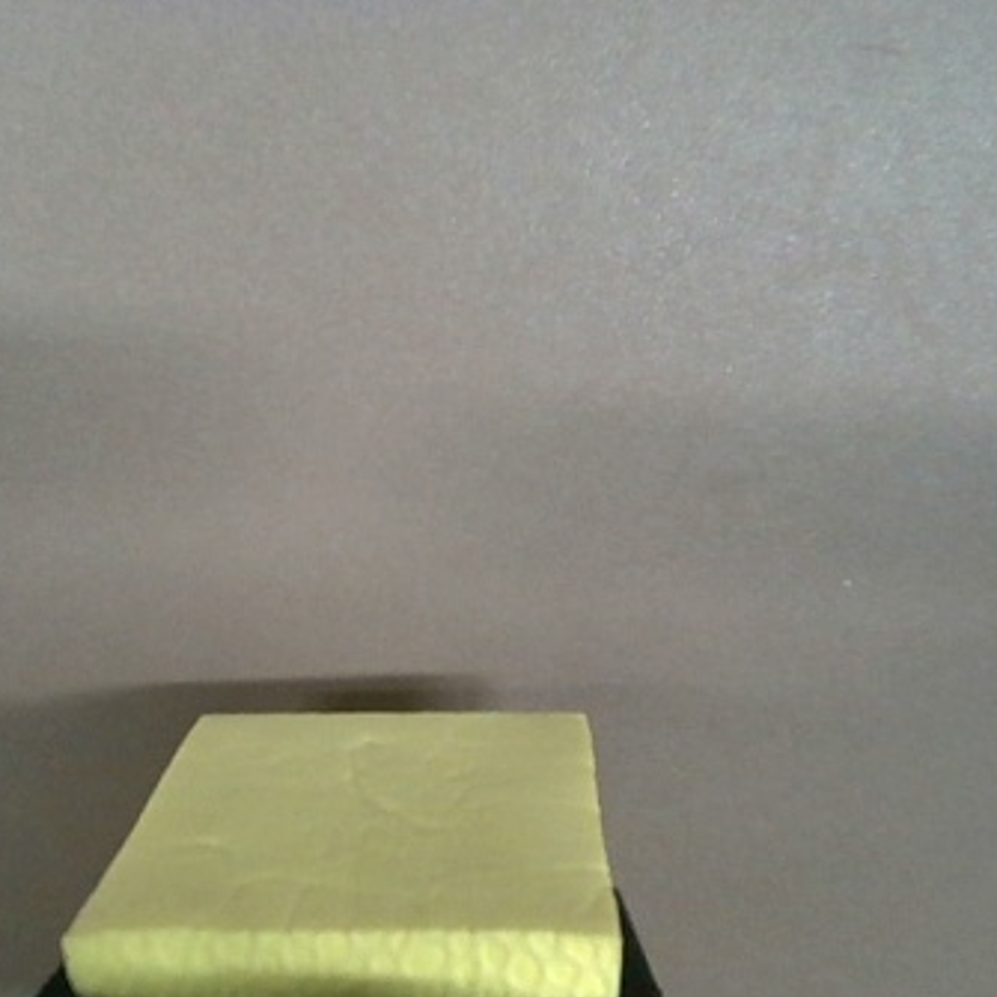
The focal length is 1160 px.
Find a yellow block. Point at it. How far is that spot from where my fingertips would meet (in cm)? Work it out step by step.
Where the fingertips would meet: at (371, 975), depth: about 16.4 cm
Yellow block: at (346, 944), depth: about 12.3 cm
Forward = object depth - fingertip depth = 12.3 - 16.4 = -4.1 cm
Right of the fingertips: about 0.0 cm
Down from the fingertips: about -1.9 cm
Straight-line distance = sqrt(forward^2 + right^2 + down^2) = sqrt((-4.1)^2 + 0.0^2 + (-1.9)^2) = 4.5 cm
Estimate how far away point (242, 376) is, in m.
0.19
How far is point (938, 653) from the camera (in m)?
0.22
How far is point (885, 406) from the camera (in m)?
0.20
